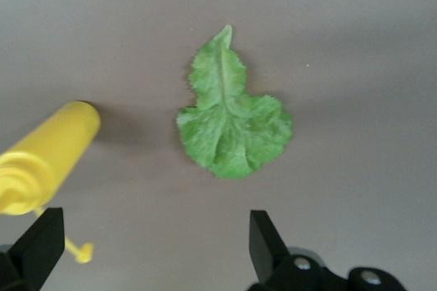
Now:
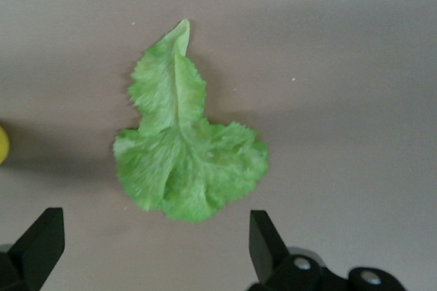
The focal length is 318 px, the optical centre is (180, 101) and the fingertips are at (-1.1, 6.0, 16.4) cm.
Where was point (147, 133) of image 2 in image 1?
[202, 108]
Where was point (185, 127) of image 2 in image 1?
[230, 103]
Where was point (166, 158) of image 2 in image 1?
[216, 127]
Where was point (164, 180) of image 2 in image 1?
[215, 144]
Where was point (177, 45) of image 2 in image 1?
[223, 42]
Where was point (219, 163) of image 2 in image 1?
[255, 131]
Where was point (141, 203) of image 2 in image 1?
[198, 161]
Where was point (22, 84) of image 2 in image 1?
[111, 76]
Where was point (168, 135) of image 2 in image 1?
[217, 110]
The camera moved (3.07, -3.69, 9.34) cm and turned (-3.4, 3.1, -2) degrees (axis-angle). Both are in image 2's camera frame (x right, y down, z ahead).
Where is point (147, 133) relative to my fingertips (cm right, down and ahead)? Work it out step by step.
Match in image 1: (202, 108)
Lens distortion: small
Corrected for the turn = (202, 108) rotated by (3.4, -3.1, 2) degrees = (185, 90)
Parallax in y = 90 − 133 = -43 px
Pixels from centre = 90 − 101 = -11 px
Depth = (focal length × move down − pixels from centre × move ahead) / parallax = (318 × (-3.69) − (-11) × 9.34) / (-43) = (-1173.42 − (-102.74)) / (-43) = -1070.68 / (-43) = 24.9 cm
Right of the camera = (x − centre x) × depth / focal length = (147 − 180) × 24.9 / 318 = -2.6 cm
Down from the camera = (y − centre y) × depth / focal length = (133 − 101) × 24.9 / 318 = 2.5 cm
From the fingertips = (right, down, depth) − fingertips = (-2.6, 2.5, 24.9) − (-1.1, 6.0, 16.4) = (-1.5, -3.5, 8.5) cm
Is that point where the fingertips would close? no
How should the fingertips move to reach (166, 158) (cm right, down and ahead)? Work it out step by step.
Match in image 1: (216, 127)
Lens distortion: small
Corrected for the turn = (216, 127) rotated by (3.4, -3.1, 2) degrees = (198, 109)
Parallax in y = 109 − 158 = -49 px
Pixels from centre = 109 − 101 = 8 px
Depth = (focal length × move down − pixels from centre × move ahead) / parallax = (318 × (-3.69) − 8 × 9.34) / (-49) = (-1173.42 − 74.72) / (-49) = -1248.14 / (-49) = 25.5 cm
Right of the camera = (x − centre x) × depth / focal length = (166 − 180) × 25.5 / 318 = -1.1 cm
Down from the camera = (y − centre y) × depth / focal length = (158 − 101) × 25.5 / 318 = 4.6 cm
From the fingertips = (right, down, depth) − fingertips = (-1.1, 4.6, 25.5) − (-1.1, 6.0, 16.4) = (0.0, -1.4, 9.1) cm
Is that point where the fingertips would close? no
